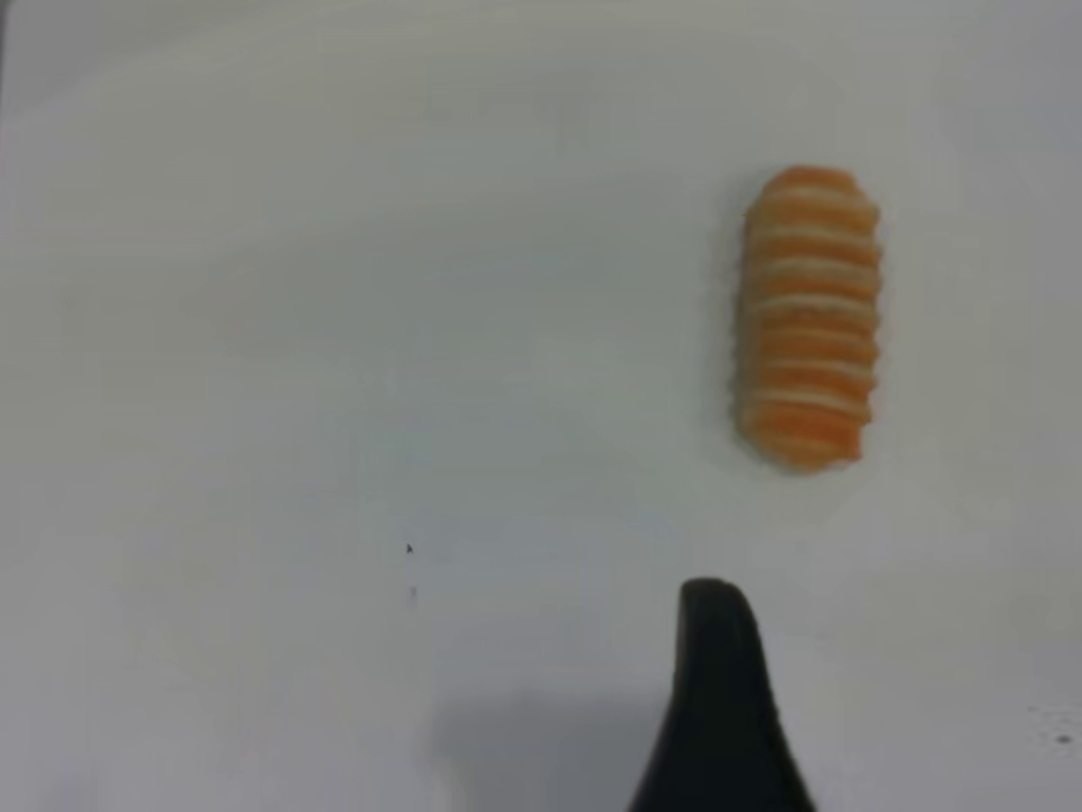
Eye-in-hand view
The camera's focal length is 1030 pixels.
grip width for the striped golden-orange long bread:
64 mm
the striped golden-orange long bread z-depth:
469 mm
the striped golden-orange long bread estimated length:
151 mm
